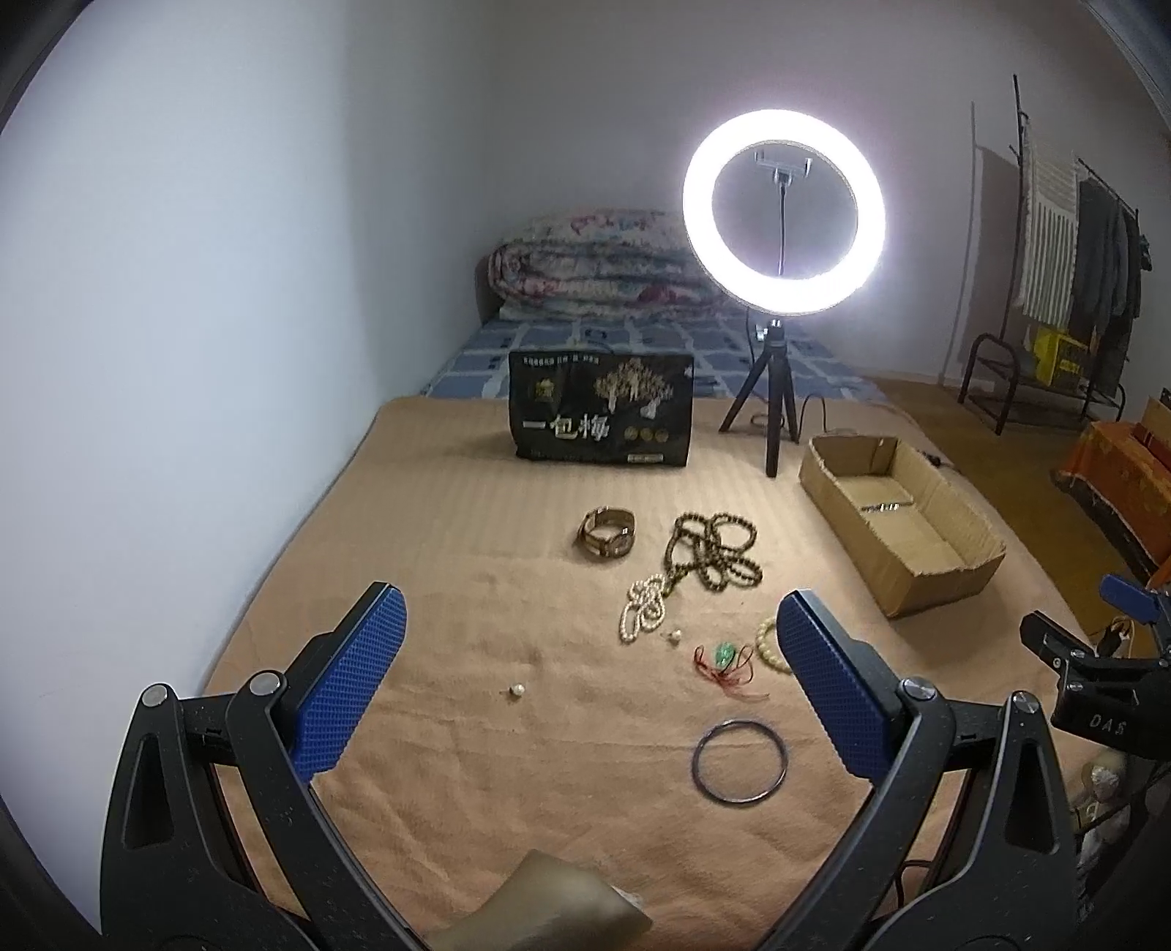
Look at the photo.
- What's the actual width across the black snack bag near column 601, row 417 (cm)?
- Around 14.4 centimetres, I'd say.
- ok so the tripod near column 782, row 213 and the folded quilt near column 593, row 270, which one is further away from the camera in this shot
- I'd go with the folded quilt.
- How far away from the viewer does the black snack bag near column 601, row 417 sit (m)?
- 0.572 metres, roughly.
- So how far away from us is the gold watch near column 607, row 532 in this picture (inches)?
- 18.8 inches.
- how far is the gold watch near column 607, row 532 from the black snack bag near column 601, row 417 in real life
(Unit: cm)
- Looks like 16.2 centimetres.
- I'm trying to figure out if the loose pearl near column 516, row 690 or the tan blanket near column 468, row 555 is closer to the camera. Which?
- The closer one is the loose pearl.
